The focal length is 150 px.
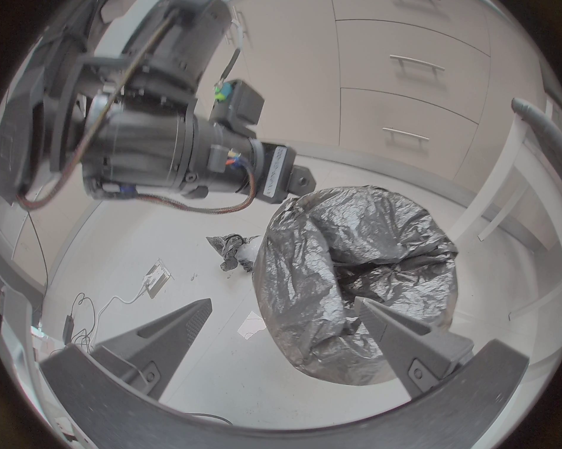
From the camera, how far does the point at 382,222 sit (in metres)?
0.175

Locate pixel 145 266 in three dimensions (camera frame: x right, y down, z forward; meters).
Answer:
(-0.575, 0.176, 0.500)

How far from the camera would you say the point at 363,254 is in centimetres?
16.0

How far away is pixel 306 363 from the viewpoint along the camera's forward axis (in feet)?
0.300

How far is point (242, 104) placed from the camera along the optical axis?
10.2cm

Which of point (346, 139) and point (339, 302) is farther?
point (346, 139)

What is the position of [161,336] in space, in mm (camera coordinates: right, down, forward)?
(-48, 45, 42)

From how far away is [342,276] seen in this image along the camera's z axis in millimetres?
194

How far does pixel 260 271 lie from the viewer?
155 millimetres

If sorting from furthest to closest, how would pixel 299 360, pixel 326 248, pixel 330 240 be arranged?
pixel 330 240 > pixel 326 248 > pixel 299 360

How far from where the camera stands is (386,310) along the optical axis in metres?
0.065

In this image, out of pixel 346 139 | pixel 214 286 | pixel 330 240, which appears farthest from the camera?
pixel 346 139

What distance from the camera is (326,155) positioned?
2.211ft

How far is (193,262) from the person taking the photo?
0.471m

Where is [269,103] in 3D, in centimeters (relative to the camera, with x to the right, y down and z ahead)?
(-4.8, -51.3, 54.5)

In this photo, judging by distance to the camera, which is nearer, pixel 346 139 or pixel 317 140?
pixel 346 139

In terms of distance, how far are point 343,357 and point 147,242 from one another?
0.844 metres

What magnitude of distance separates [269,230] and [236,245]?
0.228 meters

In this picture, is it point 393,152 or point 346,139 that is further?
point 346,139

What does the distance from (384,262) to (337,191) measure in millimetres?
114

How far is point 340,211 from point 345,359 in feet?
0.536

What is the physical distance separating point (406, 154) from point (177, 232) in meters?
0.934

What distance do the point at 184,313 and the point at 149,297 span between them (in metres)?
0.602
